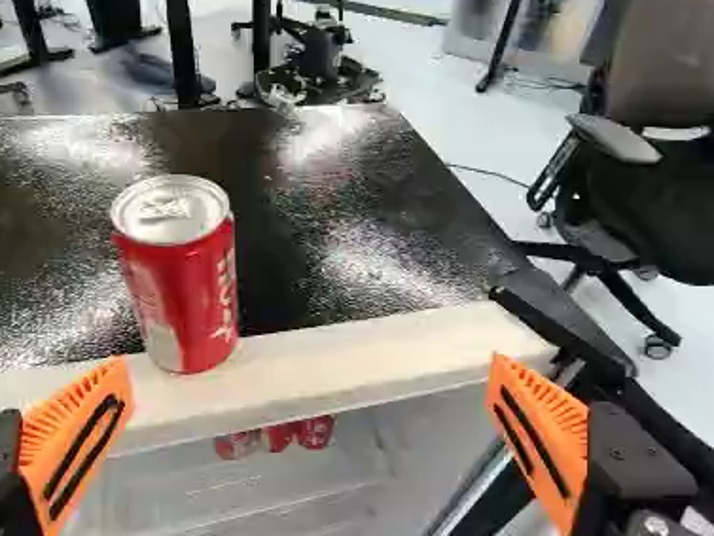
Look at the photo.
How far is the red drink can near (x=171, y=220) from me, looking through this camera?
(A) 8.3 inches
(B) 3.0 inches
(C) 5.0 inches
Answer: A
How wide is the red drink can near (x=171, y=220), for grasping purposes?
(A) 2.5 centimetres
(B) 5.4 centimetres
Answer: B
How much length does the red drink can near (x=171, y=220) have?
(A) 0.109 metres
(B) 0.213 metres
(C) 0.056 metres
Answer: A
